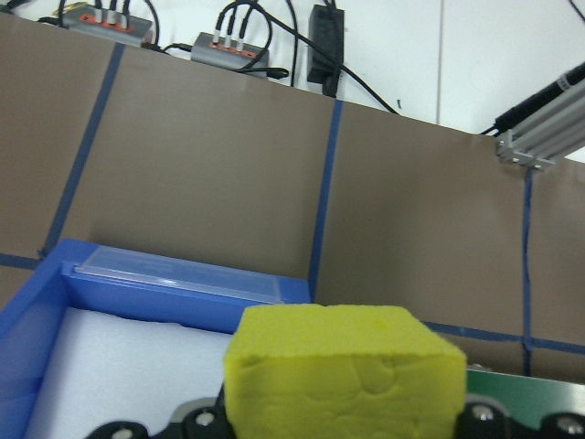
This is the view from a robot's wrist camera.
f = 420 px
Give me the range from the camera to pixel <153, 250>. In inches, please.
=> Maybe 15.5 inches.
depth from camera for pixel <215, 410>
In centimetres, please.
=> It's roughly 11.0 centimetres from the lens.
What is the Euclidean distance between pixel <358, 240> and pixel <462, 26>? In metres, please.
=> 0.384 metres
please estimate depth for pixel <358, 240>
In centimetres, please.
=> Roughly 44.2 centimetres from the viewpoint.
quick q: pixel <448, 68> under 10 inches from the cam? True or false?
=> False.
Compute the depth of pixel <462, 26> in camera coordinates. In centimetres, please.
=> Depth: 60.8 centimetres.
